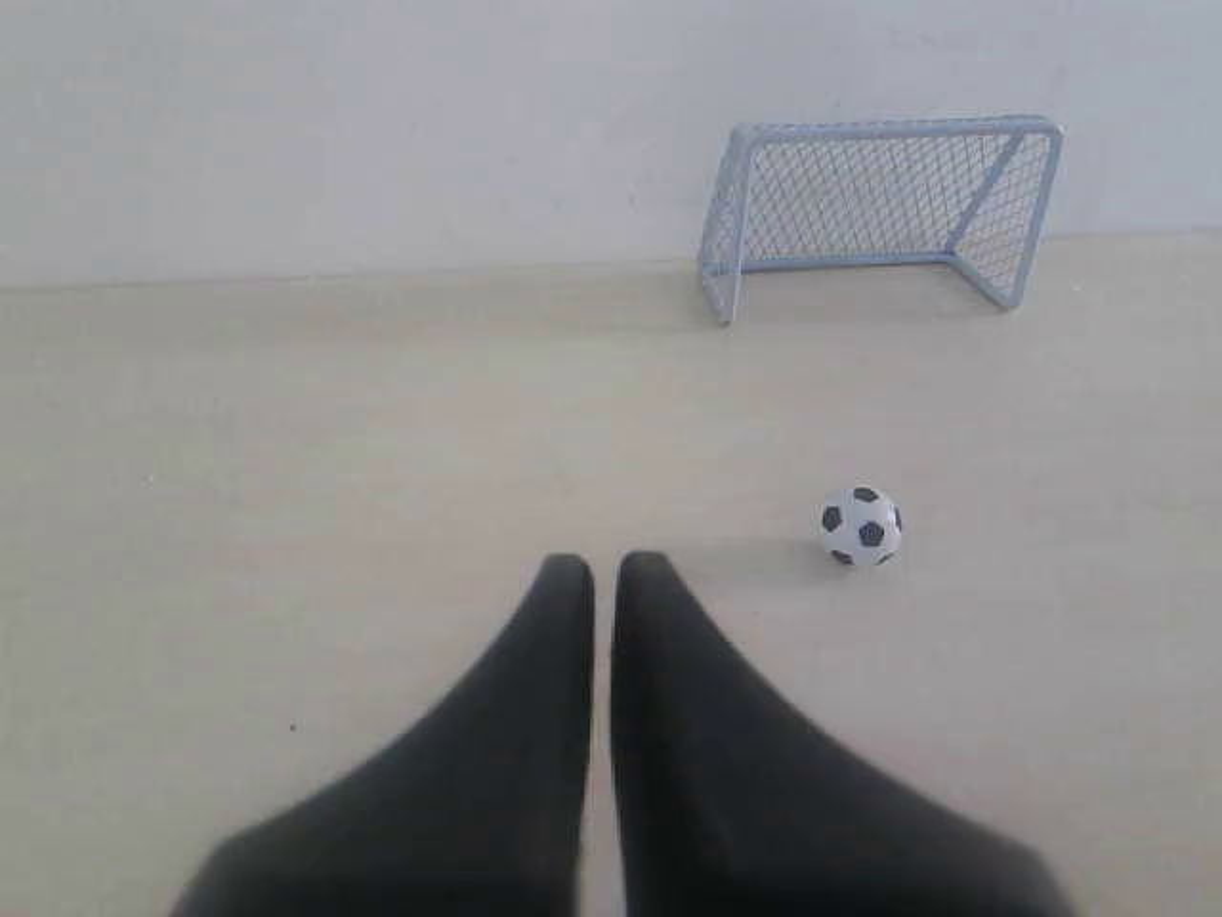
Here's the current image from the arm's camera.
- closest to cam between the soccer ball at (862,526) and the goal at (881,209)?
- The soccer ball
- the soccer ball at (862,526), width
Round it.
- 3 cm
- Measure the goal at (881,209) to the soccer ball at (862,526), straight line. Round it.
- 37 cm
